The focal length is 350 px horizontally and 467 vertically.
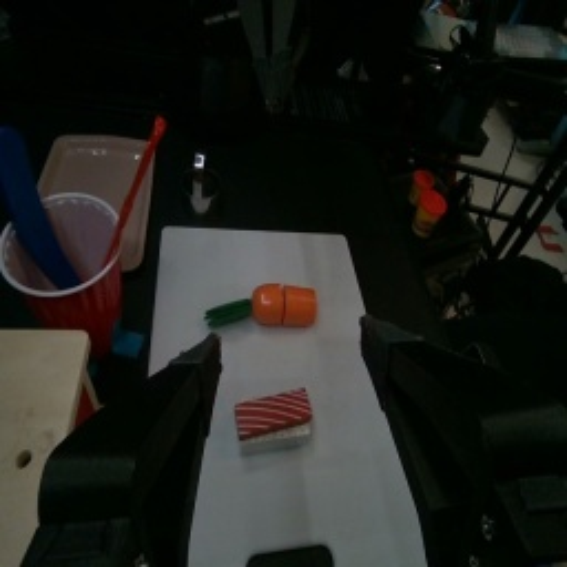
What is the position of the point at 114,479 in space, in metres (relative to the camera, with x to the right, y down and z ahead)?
(-0.034, 0.029, 0.069)

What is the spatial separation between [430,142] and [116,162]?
56.4 cm

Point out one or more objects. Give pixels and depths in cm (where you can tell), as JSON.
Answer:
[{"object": "clear pinkish container", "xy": [98, 160]}, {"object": "white cutting board", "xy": [331, 258], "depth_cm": 47.4}]

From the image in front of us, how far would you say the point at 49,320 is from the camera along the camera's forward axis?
11.48 inches

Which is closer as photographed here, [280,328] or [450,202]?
[280,328]

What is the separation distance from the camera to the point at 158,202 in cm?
47.1

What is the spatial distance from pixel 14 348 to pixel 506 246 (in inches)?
58.45

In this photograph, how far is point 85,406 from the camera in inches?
10.34

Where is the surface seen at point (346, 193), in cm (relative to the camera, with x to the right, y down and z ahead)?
(9.8, -11.0, 54.9)

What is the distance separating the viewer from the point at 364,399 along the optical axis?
0.379 m

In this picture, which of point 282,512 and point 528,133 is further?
point 528,133

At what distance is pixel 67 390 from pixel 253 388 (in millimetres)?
176

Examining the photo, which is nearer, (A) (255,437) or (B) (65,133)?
(A) (255,437)

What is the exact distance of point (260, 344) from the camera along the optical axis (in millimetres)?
391

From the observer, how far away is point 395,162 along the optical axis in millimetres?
850

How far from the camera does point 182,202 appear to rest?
18.85 inches

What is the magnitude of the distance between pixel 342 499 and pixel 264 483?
0.242 ft

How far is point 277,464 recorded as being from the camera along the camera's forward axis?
0.331m
